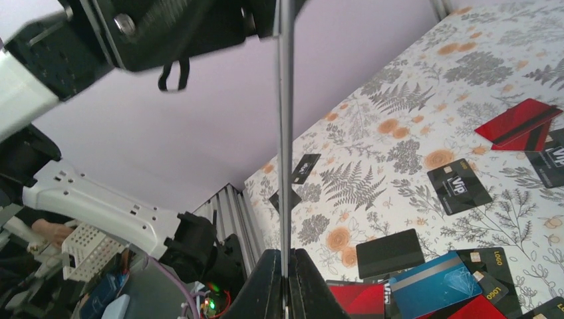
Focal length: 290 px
Prompt: If x increases rightward in the image, is the image x of the red card seen at (531, 113) minus the image x of the black credit card seen at (390, 254) positive or negative?
Response: positive

Prompt: After turning the picture upside down, would the black credit card seen at (390, 254) end up nearer the bottom edge than the red card seen at (531, 113)?
Response: no

Prompt: In the OpenGL convention, where the camera looks down the negative z axis, which object has the more negative z value, the black credit card seen at (390, 254) or the black Vip card seen at (310, 159)?
Response: the black Vip card

Prompt: If a robot correctly reported which side of the black Vip card seen at (310, 159) the red card seen at (531, 113) is on, what did it report, left or right?
Response: right

Prompt: If the two were slid sideways, each keeping its distance from the camera, until they overlapped in the picture, which of the black Vip card seen at (310, 159) or the red card seen at (531, 113) would be partly hidden?
Response: the black Vip card

Prompt: Reading the image line by line, starting at the top like a page of text, which of the black credit card seen at (390, 254) or the red card seen at (531, 113) comes earlier?
Response: the red card

